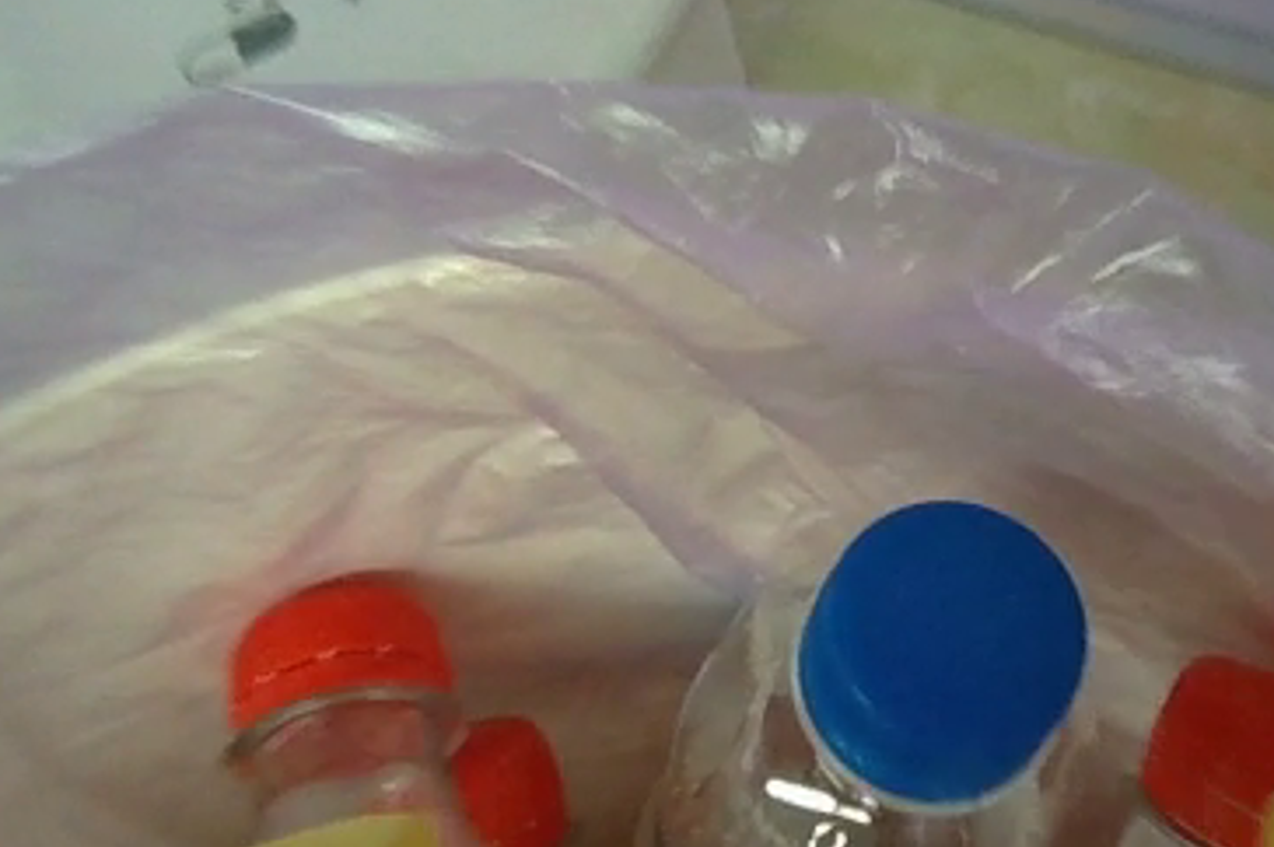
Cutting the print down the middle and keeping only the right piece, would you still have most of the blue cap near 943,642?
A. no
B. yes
B.
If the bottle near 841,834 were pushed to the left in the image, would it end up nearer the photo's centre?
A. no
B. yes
B.
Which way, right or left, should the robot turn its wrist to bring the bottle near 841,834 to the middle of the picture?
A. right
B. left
A.
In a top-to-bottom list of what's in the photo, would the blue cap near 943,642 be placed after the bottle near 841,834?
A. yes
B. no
B.
